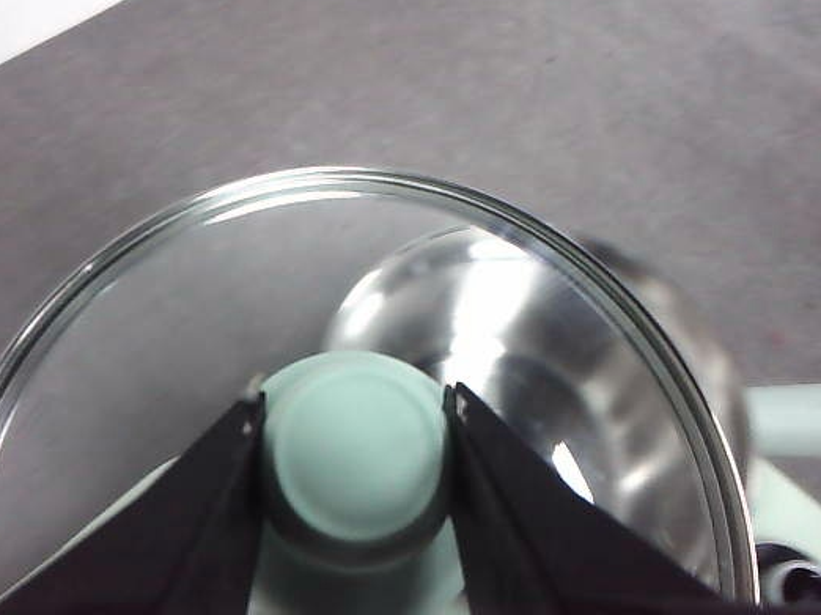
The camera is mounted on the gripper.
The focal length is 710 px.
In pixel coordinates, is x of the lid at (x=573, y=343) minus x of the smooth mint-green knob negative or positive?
positive
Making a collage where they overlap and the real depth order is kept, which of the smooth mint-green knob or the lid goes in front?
the smooth mint-green knob
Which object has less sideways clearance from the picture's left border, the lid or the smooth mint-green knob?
the smooth mint-green knob
